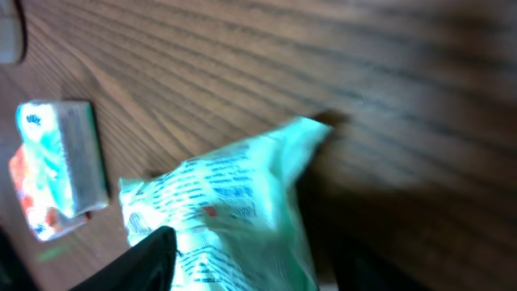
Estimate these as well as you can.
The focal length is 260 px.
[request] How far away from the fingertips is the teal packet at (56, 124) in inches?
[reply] I estimate 5.7 inches.
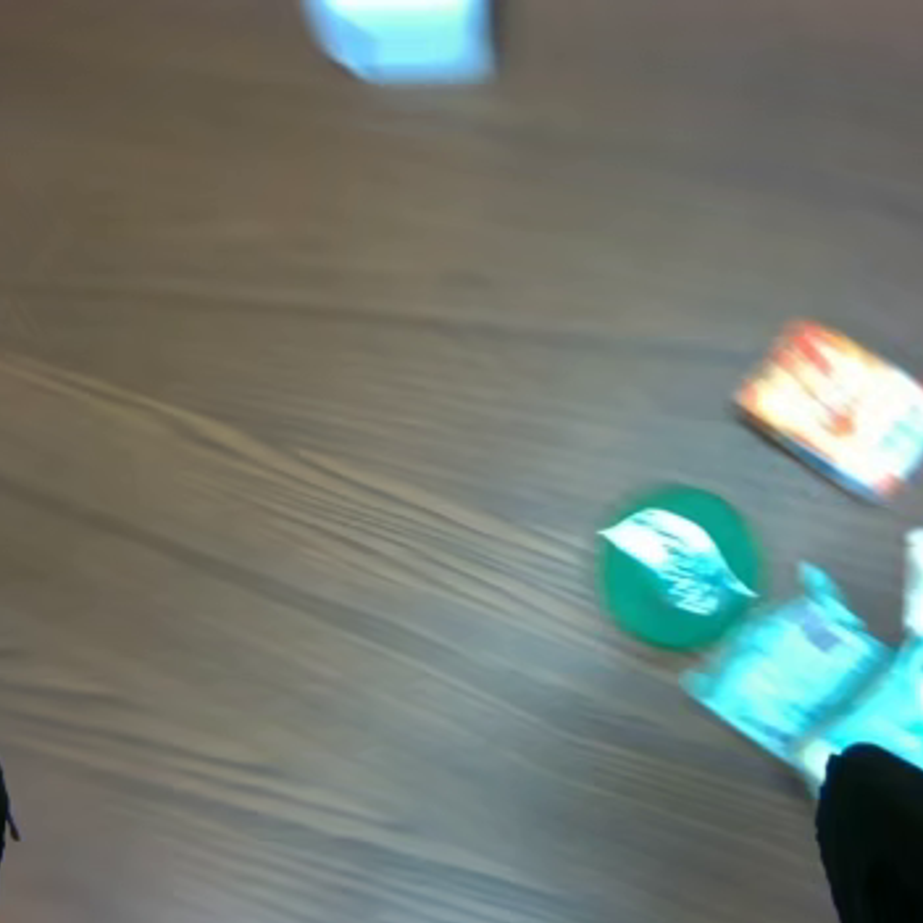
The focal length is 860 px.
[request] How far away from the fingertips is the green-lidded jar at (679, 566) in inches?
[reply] I estimate 10.3 inches.
